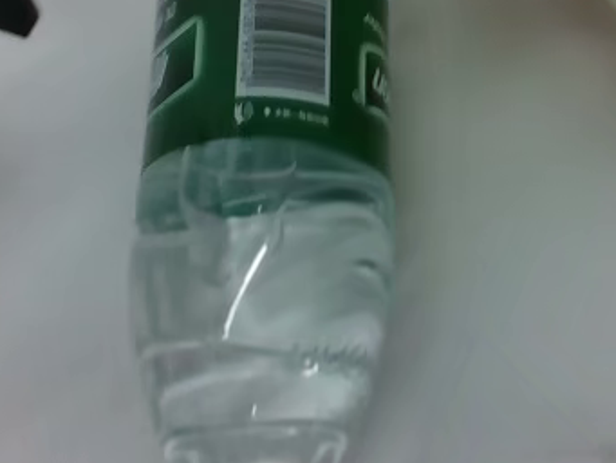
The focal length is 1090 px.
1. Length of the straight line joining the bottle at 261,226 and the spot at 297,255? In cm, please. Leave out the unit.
1.0
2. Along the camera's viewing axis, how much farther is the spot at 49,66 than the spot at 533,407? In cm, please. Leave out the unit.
7.4
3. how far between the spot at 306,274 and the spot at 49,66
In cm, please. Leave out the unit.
14.3
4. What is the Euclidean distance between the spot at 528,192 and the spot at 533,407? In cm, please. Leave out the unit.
5.7
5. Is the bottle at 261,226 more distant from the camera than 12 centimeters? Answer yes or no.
Yes.
